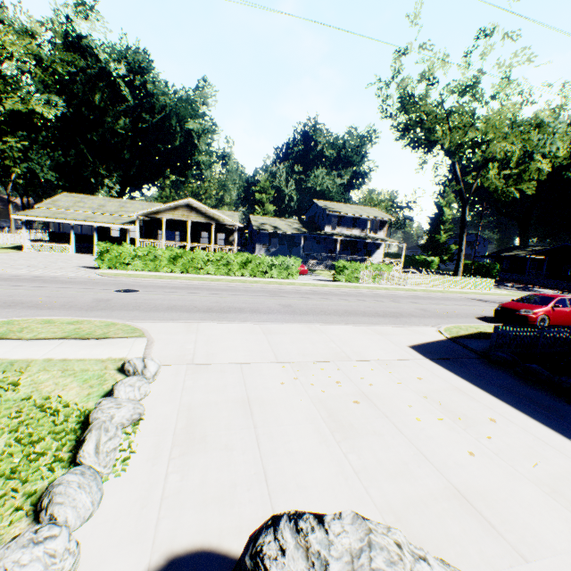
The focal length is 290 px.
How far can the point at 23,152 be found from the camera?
152ft

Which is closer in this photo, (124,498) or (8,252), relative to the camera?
(124,498)

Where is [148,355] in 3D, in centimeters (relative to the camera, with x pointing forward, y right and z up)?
(693, -332, -170)

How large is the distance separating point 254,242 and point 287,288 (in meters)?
23.2

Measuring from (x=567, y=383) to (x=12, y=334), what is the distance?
549 inches

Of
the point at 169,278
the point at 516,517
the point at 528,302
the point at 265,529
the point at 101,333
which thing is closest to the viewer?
the point at 265,529

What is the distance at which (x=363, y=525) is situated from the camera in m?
1.99

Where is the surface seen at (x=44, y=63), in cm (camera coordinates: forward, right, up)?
(4366, -3690, 3390)

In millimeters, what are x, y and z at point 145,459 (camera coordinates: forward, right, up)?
(3875, -1895, -2367)

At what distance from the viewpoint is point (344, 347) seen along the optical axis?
29.0ft

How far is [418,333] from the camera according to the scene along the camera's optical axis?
11172mm

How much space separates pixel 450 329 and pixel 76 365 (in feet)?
41.9

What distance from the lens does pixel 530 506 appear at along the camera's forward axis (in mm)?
3682

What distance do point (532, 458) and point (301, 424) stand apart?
3.74m

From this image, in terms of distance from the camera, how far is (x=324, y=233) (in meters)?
39.1

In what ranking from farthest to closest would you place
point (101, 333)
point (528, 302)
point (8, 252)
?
point (8, 252) > point (528, 302) > point (101, 333)

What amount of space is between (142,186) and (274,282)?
57.8m

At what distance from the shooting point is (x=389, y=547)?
6.12ft

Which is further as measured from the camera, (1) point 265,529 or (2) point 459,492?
(2) point 459,492

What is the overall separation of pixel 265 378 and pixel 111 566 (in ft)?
13.2

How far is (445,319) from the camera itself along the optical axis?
14.2 meters

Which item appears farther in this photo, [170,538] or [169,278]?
[169,278]

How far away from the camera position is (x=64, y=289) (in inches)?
524
